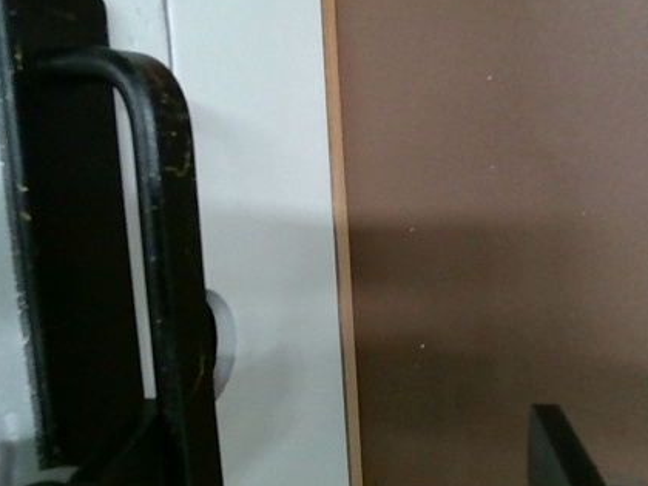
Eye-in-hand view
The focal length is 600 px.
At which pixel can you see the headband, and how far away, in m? Can't see any headband.
how far between the point at column 469, row 236 and the point at column 261, row 341
Measure in m. 0.103m.
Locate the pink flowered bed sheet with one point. Not found.
Now find how far the point at column 179, row 219 is from the point at column 216, row 449. Measure in m. 0.057m.
